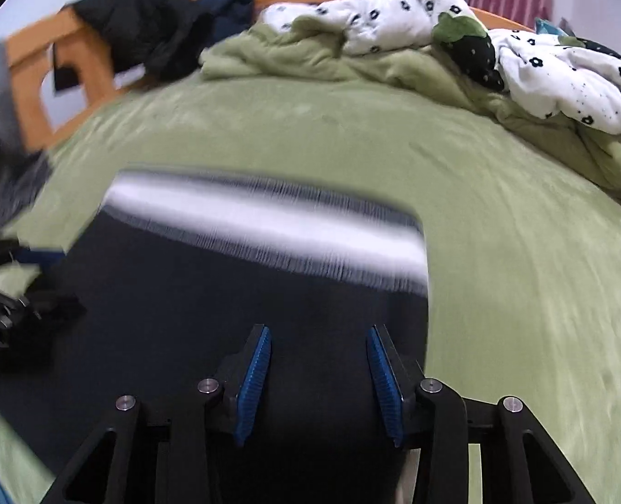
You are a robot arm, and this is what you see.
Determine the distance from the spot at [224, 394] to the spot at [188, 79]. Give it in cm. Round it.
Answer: Roughly 93 cm.
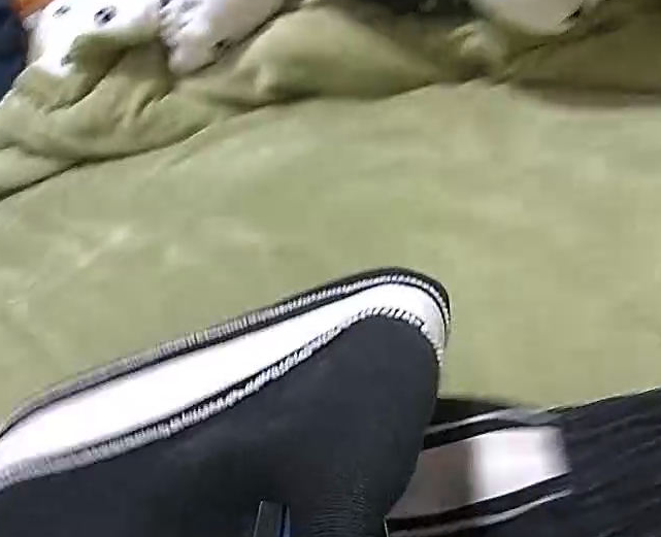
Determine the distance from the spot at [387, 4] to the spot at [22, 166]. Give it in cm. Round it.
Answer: Roughly 54 cm.
